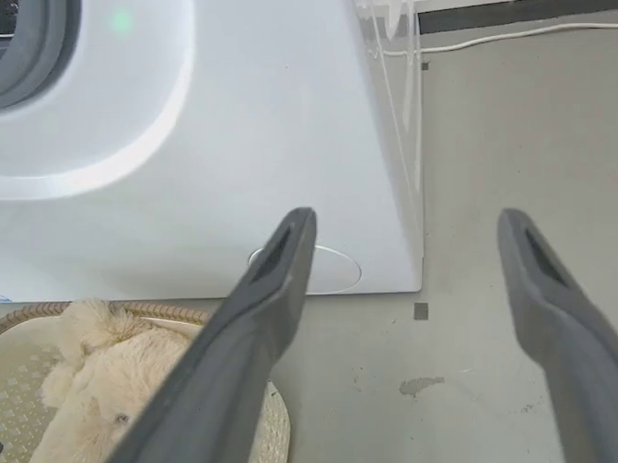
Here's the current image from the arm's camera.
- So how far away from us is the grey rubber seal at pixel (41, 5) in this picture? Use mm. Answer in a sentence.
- In this image, the depth of the grey rubber seal at pixel (41, 5) is roughly 277 millimetres.
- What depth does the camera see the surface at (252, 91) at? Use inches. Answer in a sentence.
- From the lens, the surface at (252, 91) is about 11.0 inches away.
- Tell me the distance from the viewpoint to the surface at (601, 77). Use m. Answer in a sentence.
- The camera is separated from the surface at (601, 77) by 0.599 metres.
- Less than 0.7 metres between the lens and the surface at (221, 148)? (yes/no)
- Yes
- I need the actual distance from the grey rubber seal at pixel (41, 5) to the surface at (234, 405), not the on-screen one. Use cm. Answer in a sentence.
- As the crow flies, the grey rubber seal at pixel (41, 5) to the surface at (234, 405) is 29.6 centimetres.
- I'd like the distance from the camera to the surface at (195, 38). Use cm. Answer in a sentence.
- The z-distance from the camera to the surface at (195, 38) is 25.5 centimetres.
